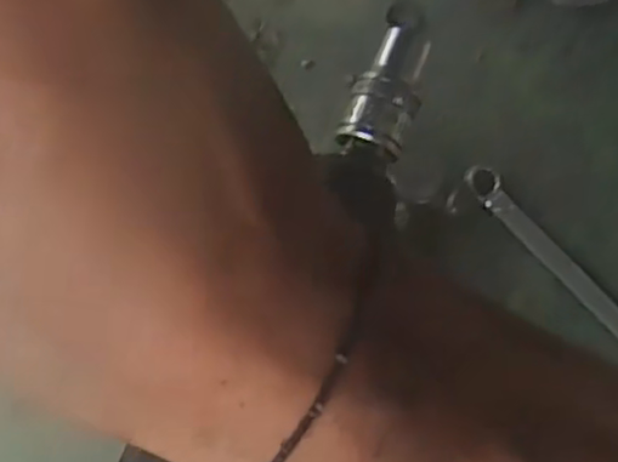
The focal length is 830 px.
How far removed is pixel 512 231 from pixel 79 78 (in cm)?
42.4

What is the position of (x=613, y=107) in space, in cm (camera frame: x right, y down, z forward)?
(18.8, -7.6, 53.3)

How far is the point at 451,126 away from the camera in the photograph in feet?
1.651

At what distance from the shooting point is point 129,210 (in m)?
0.112

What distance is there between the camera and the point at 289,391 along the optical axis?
5.01 inches

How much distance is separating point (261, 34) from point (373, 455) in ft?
1.309

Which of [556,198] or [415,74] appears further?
[556,198]

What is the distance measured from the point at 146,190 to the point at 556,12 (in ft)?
1.533

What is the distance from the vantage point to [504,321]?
0.165m

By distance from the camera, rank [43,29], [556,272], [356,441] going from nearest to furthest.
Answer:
[43,29] → [356,441] → [556,272]

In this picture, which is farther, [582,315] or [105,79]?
[582,315]

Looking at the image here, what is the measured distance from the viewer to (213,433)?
128 millimetres

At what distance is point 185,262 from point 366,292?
0.038 meters

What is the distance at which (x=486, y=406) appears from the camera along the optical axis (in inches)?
5.68

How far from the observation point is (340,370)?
0.430 feet

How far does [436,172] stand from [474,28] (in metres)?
0.099

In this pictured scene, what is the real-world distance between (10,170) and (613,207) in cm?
48.3

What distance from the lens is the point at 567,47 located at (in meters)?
0.533

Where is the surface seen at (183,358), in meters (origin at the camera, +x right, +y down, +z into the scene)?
(-0.018, 0.019, 0.120)

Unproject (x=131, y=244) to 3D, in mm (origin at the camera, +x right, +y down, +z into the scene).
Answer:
(-25, 2, 113)

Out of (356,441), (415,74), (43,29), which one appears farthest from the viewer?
(415,74)

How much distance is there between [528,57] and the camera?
52.7cm

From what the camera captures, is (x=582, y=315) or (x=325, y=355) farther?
(x=582, y=315)
